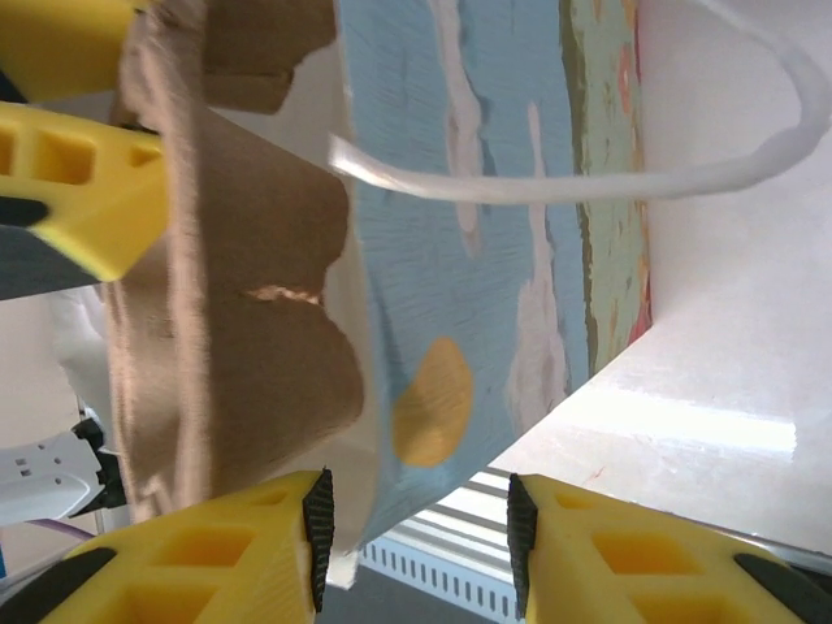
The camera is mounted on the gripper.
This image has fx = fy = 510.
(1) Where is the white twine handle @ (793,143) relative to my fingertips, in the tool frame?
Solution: Right by 19.0 cm, up by 3.3 cm, forward by 20.1 cm.
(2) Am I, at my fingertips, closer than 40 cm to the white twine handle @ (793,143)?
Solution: Yes.
